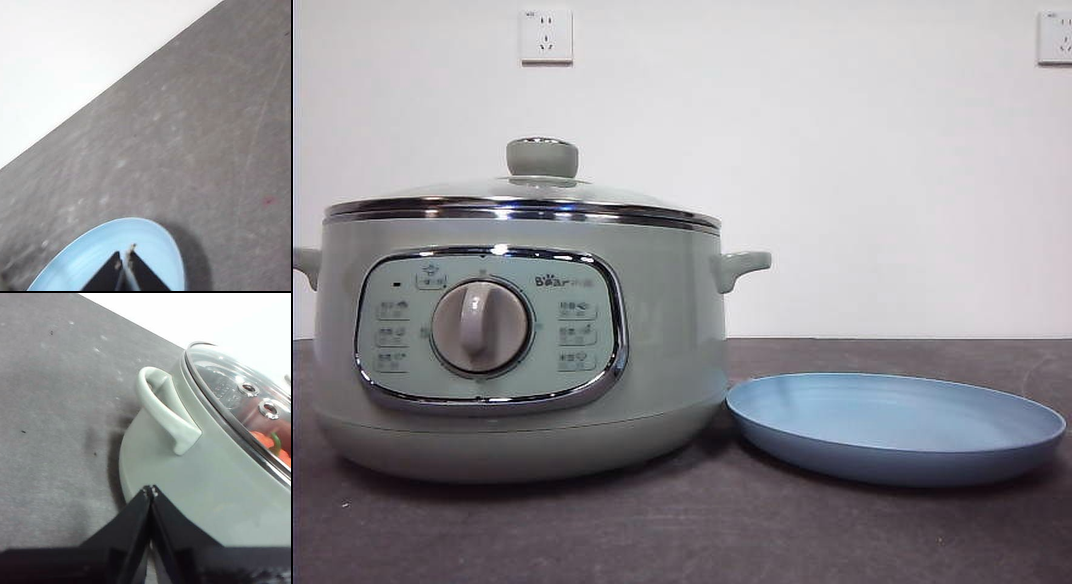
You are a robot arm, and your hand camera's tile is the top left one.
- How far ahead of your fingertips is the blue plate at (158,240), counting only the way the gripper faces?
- About 154 mm along the axis.
